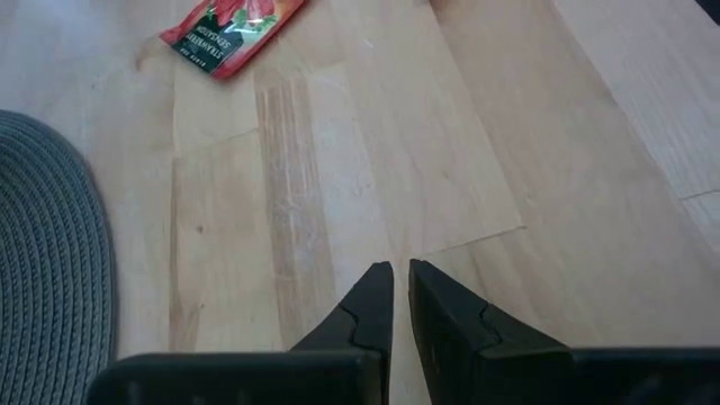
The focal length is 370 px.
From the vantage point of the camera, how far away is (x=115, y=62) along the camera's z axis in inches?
8.68

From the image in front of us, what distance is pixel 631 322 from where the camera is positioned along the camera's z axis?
107 millimetres

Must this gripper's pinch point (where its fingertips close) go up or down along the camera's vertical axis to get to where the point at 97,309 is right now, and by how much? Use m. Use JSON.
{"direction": "down", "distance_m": 0.026}

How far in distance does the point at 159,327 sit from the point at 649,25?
228 mm

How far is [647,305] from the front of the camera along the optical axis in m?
0.107

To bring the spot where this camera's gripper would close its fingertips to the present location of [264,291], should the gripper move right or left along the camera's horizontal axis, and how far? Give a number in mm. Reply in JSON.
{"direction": "left", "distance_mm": 48}

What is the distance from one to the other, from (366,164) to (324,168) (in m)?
0.018

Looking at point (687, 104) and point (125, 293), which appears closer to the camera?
point (687, 104)

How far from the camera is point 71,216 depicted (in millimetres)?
180

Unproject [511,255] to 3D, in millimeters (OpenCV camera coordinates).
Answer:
(50, 17, 122)

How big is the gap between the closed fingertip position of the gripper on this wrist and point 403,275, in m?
0.021

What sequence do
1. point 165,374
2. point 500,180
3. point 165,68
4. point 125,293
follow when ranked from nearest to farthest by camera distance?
point 165,374
point 500,180
point 125,293
point 165,68

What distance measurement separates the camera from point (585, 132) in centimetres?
13.1

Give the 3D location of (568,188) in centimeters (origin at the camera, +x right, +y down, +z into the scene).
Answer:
(7.1, -0.6, 12.5)

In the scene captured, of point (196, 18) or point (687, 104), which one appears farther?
point (196, 18)

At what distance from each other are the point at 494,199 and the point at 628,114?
0.057m

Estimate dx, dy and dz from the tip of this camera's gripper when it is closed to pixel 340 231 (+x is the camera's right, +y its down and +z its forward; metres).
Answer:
(-0.019, -0.009, 0.032)

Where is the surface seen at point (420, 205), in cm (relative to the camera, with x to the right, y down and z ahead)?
(2.1, 0.0, 13.7)

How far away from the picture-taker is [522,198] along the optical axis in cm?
12.8

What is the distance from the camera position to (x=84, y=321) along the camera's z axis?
0.510ft

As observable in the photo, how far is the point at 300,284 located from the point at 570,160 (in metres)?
0.108

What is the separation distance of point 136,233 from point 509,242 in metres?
0.160

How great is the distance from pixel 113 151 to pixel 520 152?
0.199m

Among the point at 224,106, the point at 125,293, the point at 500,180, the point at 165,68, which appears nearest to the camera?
the point at 500,180

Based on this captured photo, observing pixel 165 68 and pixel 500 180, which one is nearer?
pixel 500 180

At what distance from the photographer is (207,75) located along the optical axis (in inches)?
7.64

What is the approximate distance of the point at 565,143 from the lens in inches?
5.18
